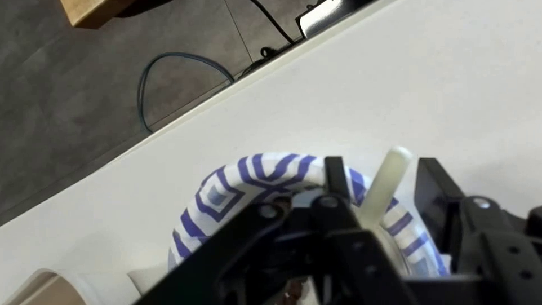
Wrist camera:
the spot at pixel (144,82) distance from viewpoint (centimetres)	146.0
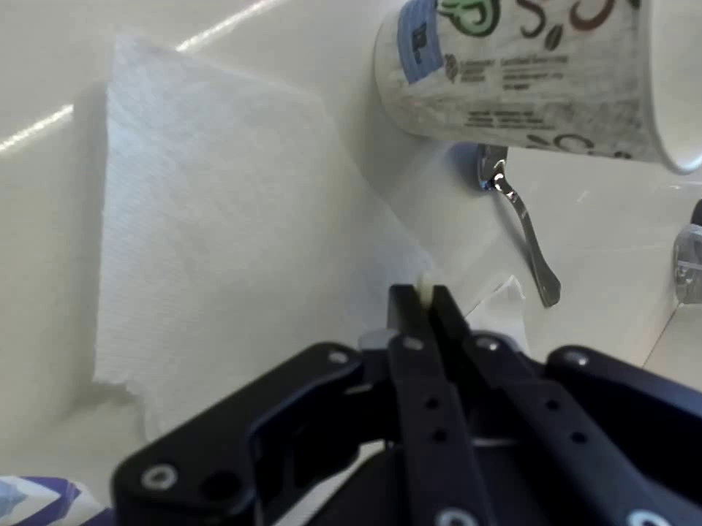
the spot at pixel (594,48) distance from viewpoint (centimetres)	15.6
